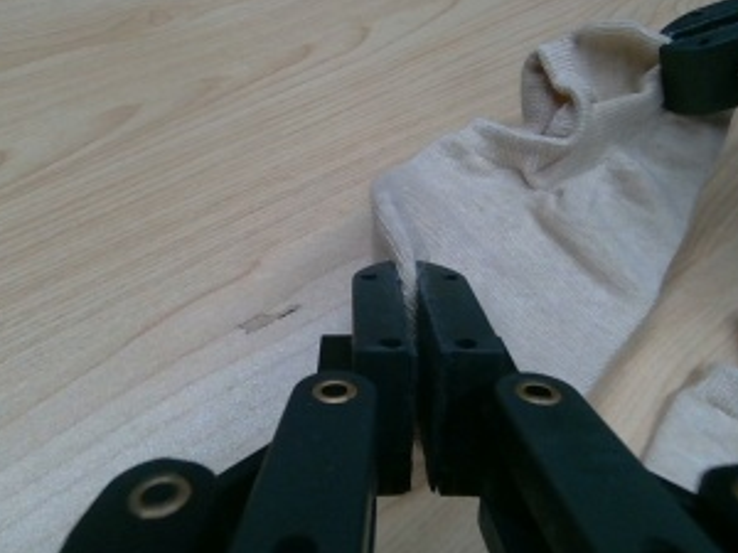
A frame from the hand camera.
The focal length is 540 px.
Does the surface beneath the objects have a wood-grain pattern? Yes, it does
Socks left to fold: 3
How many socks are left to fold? 3 socks
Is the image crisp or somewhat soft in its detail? Somewhat soft and slightly blurry
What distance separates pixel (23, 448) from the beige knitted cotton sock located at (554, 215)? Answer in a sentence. The estimated distance from the beige knitted cotton sock located at (554, 215) to pixel (23, 448) is 160 mm.
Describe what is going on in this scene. A black two-fingered gripper is pinching the edge of a pale knitted fabric item, which looks like a sock, above a light wood-grain surface. Another dark gripper or tool touches the fabric at the upper right. A second piece of similar pale fabric is partly visible at the lower right.
